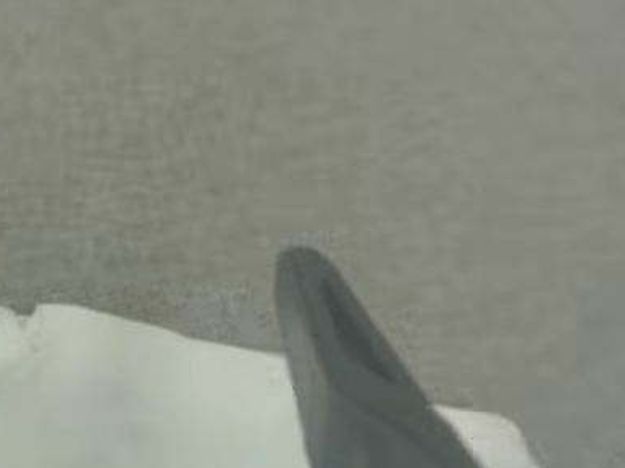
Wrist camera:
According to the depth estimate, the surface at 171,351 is 19.0 cm from the camera.
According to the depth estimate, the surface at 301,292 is 9.9 cm from the camera.
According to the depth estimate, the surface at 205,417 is 18.7 cm from the camera.
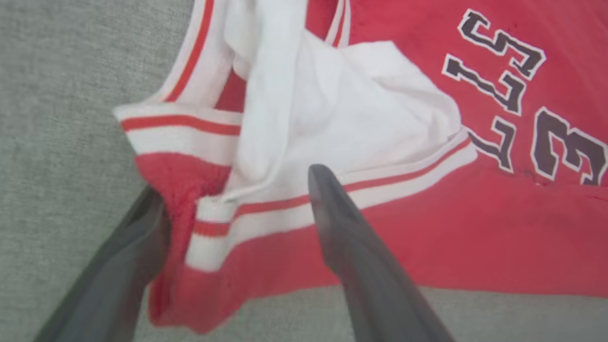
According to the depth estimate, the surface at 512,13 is 22.4 cm from the camera.
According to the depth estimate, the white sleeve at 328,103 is 13.1 cm from the camera.
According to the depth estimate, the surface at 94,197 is 11.4 cm from the camera.
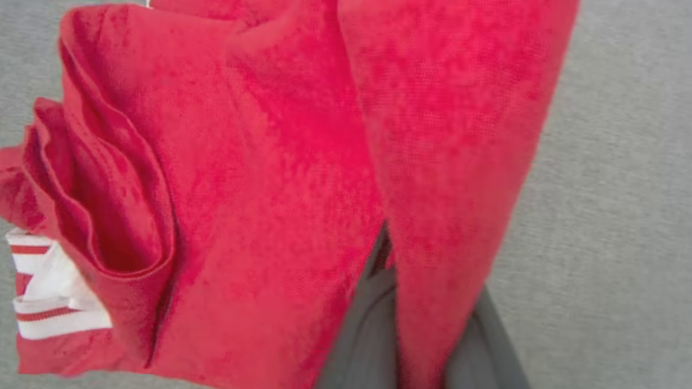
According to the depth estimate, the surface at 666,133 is 18.3 cm from the camera.
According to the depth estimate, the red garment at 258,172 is 17.3 cm from the camera.
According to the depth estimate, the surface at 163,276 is 17.2 cm from the camera.
